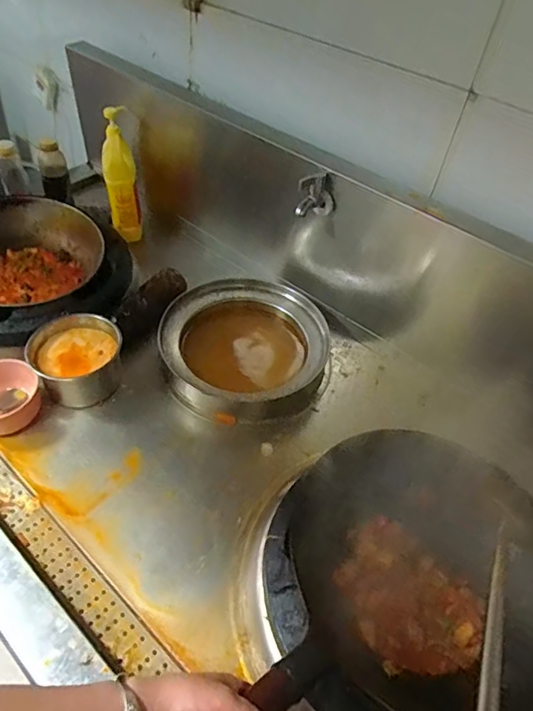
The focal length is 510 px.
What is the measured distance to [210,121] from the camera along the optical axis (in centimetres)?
119.6

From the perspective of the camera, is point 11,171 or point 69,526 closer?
point 69,526

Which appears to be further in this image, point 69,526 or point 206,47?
point 206,47

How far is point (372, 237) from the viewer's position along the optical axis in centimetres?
109.6

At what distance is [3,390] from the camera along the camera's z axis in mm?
859

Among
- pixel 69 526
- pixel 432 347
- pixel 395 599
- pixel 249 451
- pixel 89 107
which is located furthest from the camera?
pixel 89 107

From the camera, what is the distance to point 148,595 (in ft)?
2.226

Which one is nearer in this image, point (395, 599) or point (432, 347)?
point (395, 599)

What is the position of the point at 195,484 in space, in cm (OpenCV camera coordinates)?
(-11.2, 20.2, 79.6)

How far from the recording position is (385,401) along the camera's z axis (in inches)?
37.40

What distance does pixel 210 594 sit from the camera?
689 mm

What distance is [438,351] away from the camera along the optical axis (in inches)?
38.89

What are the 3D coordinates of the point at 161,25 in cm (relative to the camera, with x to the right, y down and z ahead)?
(-22.9, -72.1, 109.8)

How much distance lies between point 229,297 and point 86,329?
282 millimetres

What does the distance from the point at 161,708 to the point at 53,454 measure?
19.33 inches

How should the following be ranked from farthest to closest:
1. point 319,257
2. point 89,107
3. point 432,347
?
1. point 89,107
2. point 319,257
3. point 432,347

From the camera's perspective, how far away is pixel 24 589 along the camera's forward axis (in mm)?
630

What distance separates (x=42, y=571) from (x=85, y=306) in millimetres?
489

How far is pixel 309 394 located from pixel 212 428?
0.190m

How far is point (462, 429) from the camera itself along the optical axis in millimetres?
905

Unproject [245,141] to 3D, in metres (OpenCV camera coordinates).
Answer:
(-0.050, -0.514, 1.221)

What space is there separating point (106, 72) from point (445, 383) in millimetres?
983

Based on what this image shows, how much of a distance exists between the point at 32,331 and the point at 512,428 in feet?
2.765
